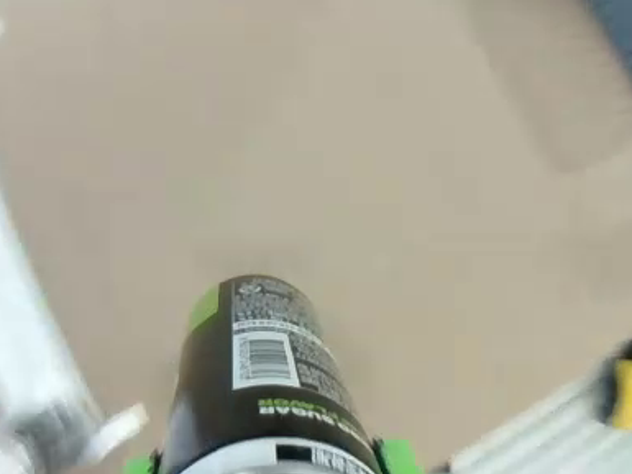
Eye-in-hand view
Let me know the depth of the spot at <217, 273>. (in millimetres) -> 463mm
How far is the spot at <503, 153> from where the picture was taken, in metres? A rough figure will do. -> 0.51m
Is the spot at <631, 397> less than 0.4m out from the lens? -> No
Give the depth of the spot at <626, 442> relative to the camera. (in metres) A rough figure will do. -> 0.64m
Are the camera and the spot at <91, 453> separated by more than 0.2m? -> Yes
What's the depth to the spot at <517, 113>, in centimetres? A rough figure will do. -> 51cm
